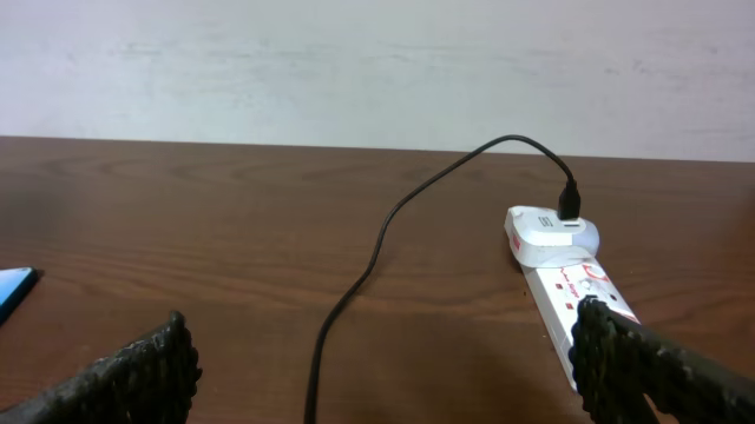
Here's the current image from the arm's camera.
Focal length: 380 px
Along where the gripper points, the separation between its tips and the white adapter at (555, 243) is 20.7 cm.
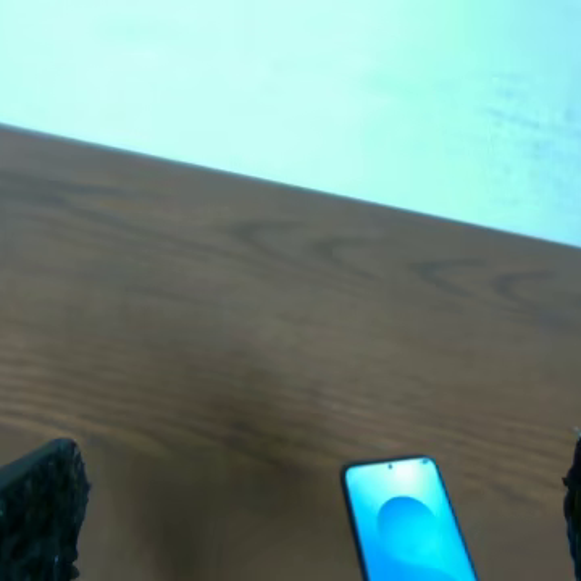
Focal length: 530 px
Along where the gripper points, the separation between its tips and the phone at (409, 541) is 17.1 cm.
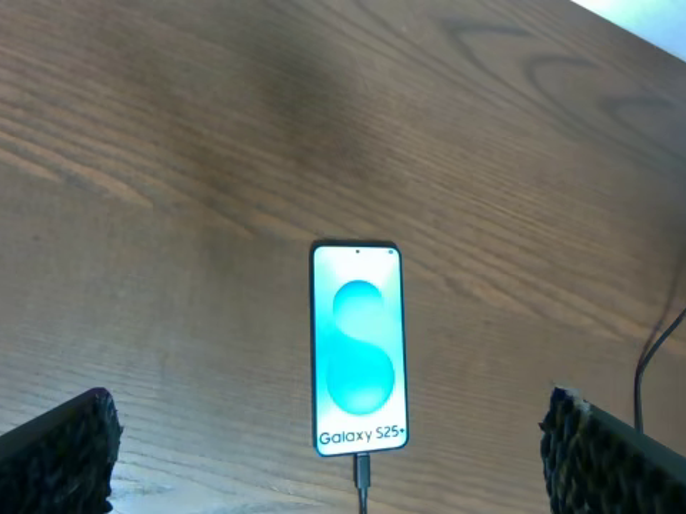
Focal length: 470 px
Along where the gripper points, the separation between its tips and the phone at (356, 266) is 25.4 cm.
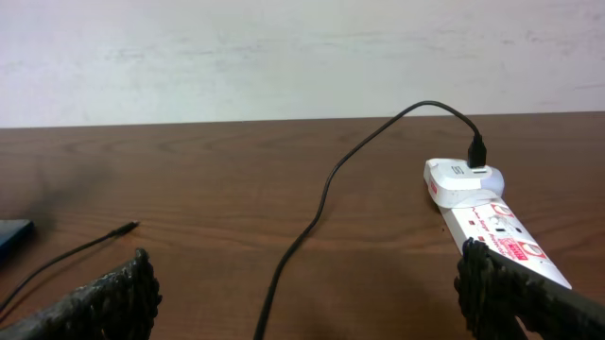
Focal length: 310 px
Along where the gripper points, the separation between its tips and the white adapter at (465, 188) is 20.3 cm.
